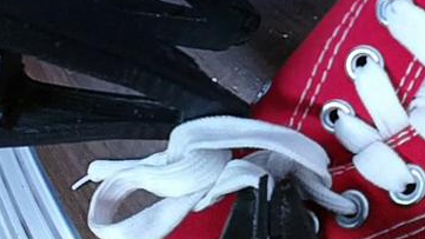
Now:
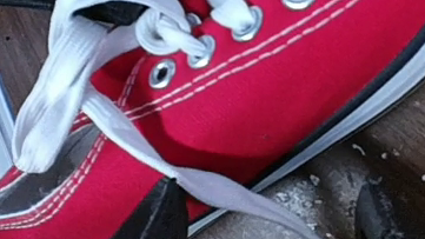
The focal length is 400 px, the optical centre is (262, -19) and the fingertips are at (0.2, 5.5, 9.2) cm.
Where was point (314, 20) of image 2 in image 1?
out of view
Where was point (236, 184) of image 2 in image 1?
out of view
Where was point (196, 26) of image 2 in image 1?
[335, 175]
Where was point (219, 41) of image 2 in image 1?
[373, 202]
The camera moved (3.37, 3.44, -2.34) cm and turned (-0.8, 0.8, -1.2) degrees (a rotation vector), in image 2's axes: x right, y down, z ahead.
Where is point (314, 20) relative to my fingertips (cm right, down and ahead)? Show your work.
Match in image 1: out of view, so can't triangulate
Depth by eye ≈ 9.3 cm
Right of the camera = (x − centre x) × depth ÷ focal length = (314 − 262) × 9.3 ÷ 400 = 1.2 cm
Down from the camera = (y − centre y) × depth ÷ focal length = (20 − (-19)) × 9.3 ÷ 400 = 0.9 cm
Offset = (right, down, depth) − fingertips = (1.2, 0.9, 9.3) − (0.2, 5.5, 9.2) = (1.0, -4.6, 0.1) cm
Is that point where the fingertips would close? no
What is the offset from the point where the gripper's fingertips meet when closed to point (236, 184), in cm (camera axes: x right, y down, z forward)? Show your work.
Match in image 1: out of view, so can't triangulate
Depth by eye ≈ 9.6 cm
Right of the camera ≈ -0.7 cm
Down from the camera ≈ 5.4 cm
Offset = (right, down, depth) − fingertips = (-0.7, 5.4, 9.6) − (0.2, 5.5, 9.2) = (-0.9, -0.1, 0.4) cm
Is that point where the fingertips would close? yes
